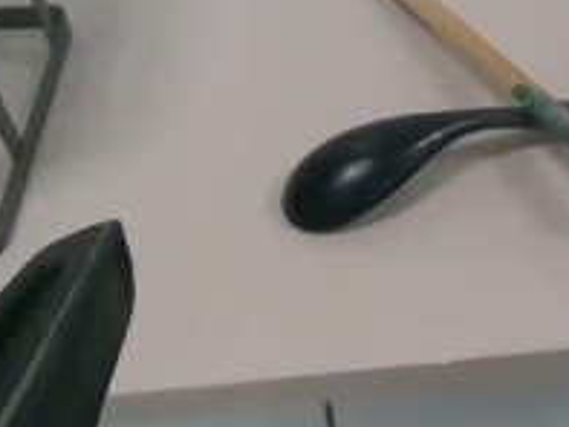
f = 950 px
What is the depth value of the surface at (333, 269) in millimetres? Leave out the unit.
340
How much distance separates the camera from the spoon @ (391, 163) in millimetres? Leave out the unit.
347
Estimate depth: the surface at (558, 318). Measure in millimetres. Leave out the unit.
314
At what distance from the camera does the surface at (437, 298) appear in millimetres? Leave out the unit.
326
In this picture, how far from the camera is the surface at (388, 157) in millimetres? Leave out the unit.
347
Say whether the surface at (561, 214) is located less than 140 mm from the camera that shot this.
no
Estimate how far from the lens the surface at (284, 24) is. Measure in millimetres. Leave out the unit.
452
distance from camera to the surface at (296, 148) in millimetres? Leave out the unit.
389
